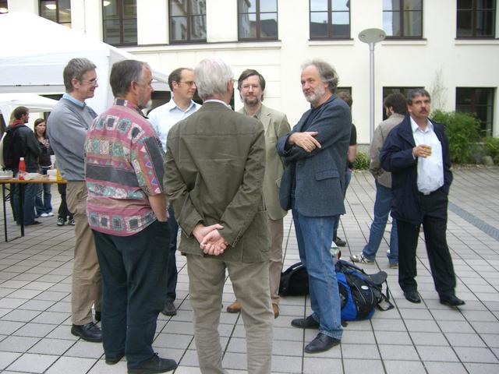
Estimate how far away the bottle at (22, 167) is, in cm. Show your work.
Edges: (22, 157), (21, 179)
Real size ~ 27.0 cm
Size in pixels = sqrt((22 - 21)**2 + (179 - 157)**2) = 22 px
Focal length ~ 550 px
Depth = focal length * real size / size in pixels = 550 * 27.0 / 22 = 675.0 cm
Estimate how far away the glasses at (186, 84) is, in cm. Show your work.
Edges: (178, 82), (196, 86)
Real size ~ 13.4 cm
Size in pixels = sqrt((196 - 178)**2 + (86 - 82)**2) = 18 px
Depth = focal length * real size / size in pixels = 550 * 13.4 / 18 = 409.4 cm
